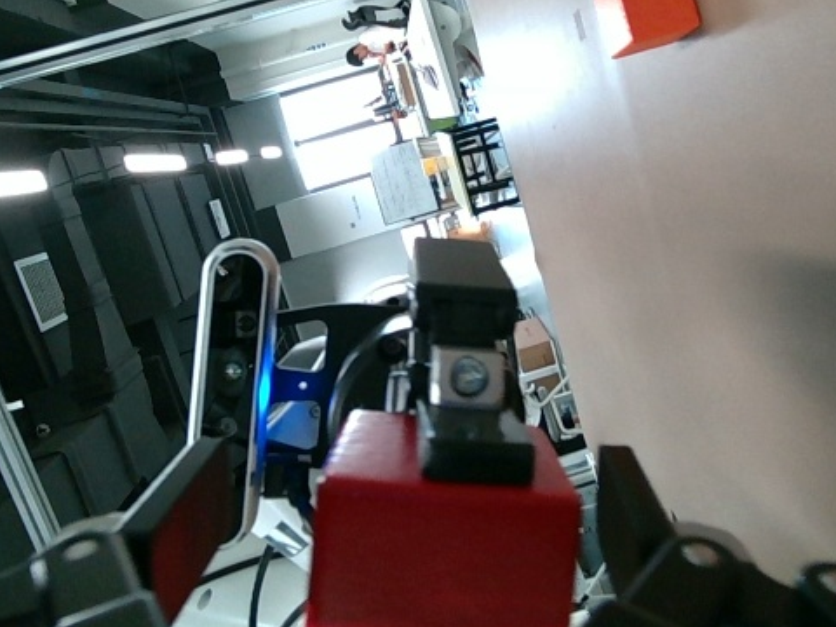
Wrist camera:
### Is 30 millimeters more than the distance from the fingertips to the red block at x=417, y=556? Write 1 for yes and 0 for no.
0

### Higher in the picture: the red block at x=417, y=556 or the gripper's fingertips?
the gripper's fingertips

